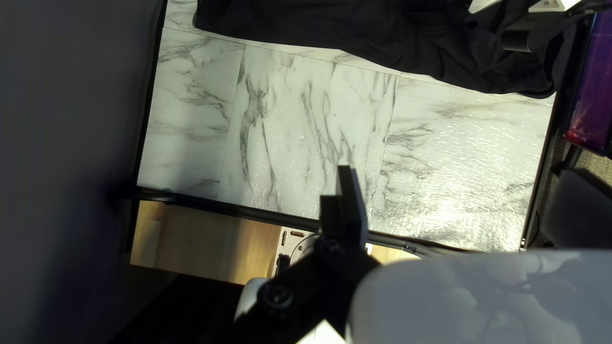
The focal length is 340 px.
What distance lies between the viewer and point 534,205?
2.253ft

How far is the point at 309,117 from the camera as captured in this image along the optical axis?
0.671 meters

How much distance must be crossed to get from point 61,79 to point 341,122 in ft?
1.476

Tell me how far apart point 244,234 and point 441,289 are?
648 mm

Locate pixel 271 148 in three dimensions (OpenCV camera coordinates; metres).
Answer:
(-0.070, -0.063, 0.674)

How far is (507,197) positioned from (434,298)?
726 mm

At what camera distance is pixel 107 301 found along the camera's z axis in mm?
721

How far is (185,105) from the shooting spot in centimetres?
66.4

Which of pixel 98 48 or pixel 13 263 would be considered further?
pixel 98 48

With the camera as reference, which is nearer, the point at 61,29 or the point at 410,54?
the point at 61,29

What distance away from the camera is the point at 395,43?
2.121 ft

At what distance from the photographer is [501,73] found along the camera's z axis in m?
0.650

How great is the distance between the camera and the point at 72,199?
1.771ft

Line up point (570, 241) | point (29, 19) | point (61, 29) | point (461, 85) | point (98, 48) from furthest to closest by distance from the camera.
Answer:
1. point (461, 85)
2. point (98, 48)
3. point (61, 29)
4. point (29, 19)
5. point (570, 241)

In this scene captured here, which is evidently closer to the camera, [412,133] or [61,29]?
[61,29]

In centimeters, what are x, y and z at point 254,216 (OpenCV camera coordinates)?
(-10.3, 7.0, 67.4)

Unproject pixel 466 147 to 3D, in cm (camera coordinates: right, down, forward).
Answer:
(31.4, -6.5, 68.1)

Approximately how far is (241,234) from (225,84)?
0.971 ft

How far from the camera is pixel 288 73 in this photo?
0.664 m

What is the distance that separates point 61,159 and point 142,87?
8.64 inches

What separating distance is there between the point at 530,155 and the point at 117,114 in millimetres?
785

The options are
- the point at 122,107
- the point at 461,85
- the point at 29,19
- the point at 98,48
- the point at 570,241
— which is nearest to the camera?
the point at 570,241

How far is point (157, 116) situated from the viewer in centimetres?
66.4
